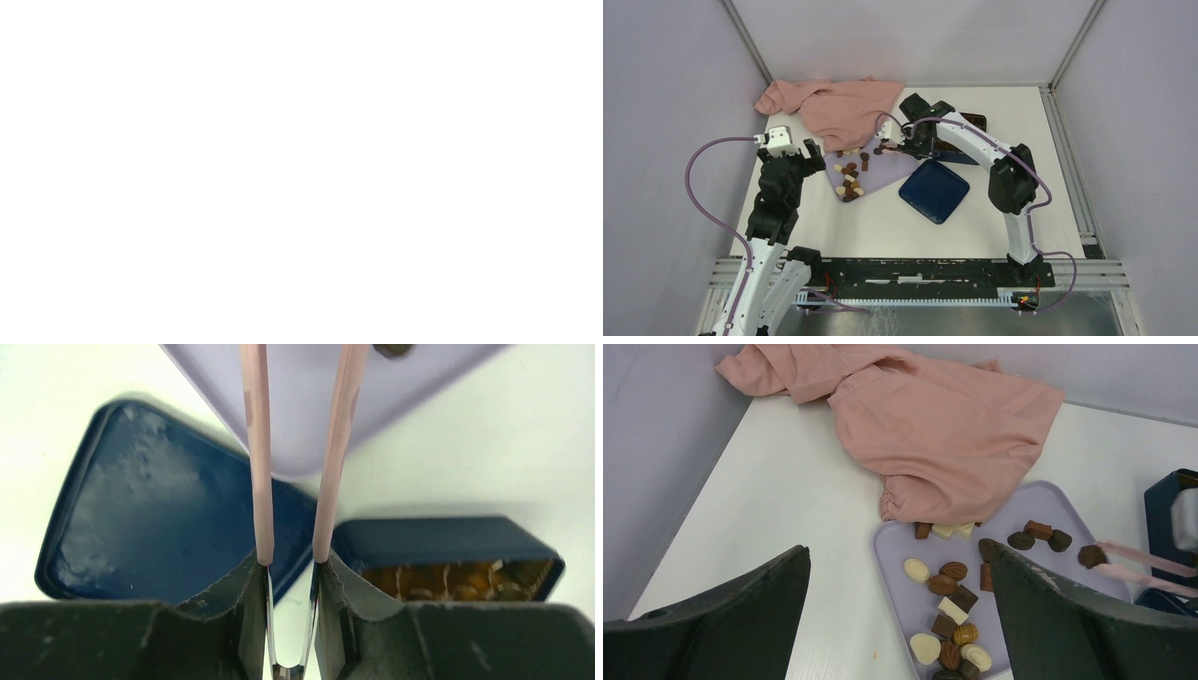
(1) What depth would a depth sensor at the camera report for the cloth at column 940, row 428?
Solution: 47.9 centimetres
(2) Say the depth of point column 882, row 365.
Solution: 51.4 centimetres
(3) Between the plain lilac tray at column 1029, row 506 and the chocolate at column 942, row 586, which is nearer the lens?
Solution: The chocolate
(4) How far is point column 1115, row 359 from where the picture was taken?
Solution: 55.8 centimetres
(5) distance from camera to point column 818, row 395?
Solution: 51.1 centimetres
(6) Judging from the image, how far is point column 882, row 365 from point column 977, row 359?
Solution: 20.2 centimetres
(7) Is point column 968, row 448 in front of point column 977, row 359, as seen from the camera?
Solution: Yes
